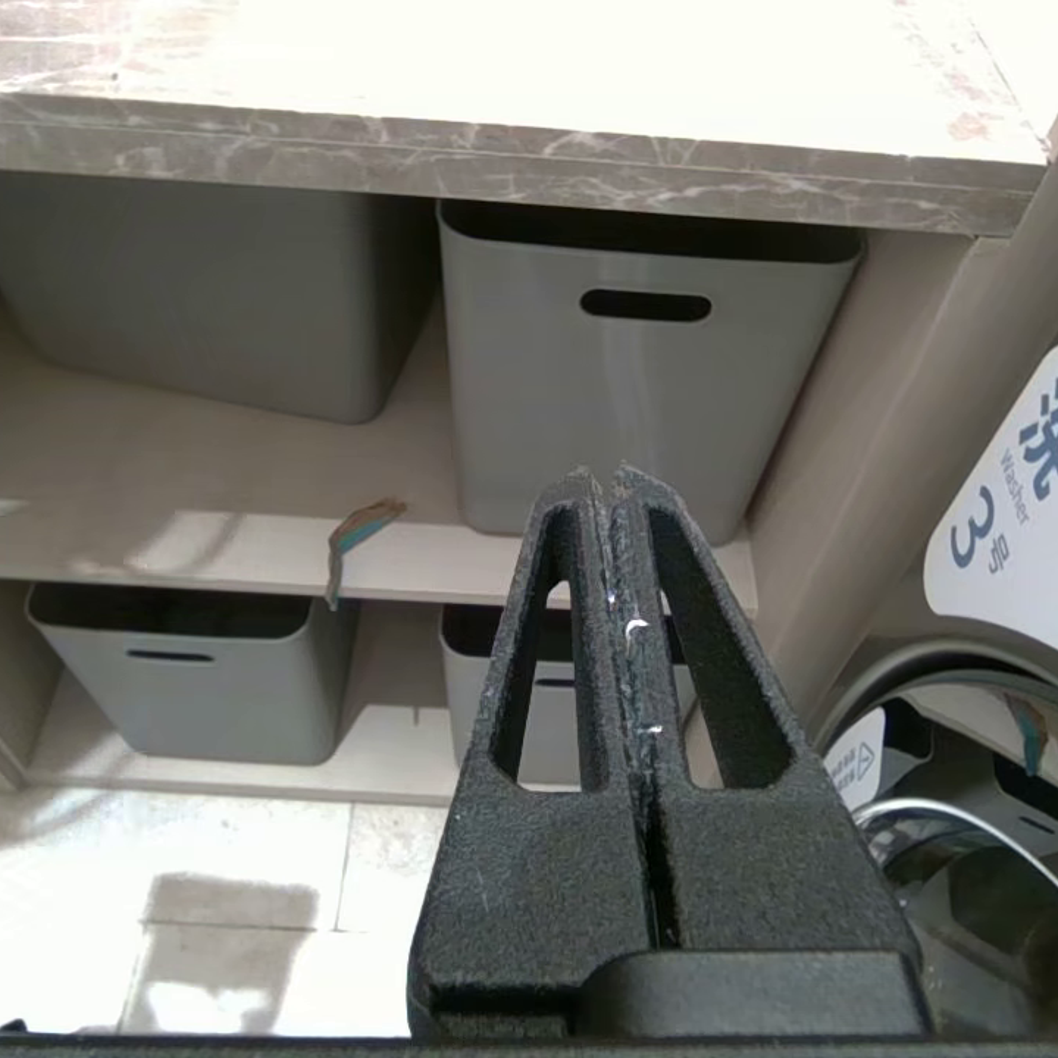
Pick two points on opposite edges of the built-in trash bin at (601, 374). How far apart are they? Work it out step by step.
Real size ≈ 23.0 cm
Opposite edges: (450, 365), (797, 387)
Size in the image = sqrt((797 - 450)^2 + (387 - 365)^2) = 348 px
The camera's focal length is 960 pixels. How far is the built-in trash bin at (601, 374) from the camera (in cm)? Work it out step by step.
Depth = focal length * real size / size in the image = 960 * 23.0 / 348 = 63.4 cm
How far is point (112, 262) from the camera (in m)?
0.744
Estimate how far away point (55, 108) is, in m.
0.392
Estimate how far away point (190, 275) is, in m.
0.738
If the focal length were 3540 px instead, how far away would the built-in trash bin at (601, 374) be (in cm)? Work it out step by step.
Depth = focal length * real size / size in the image = 3540 * 23.0 / 348 = 234.0 cm
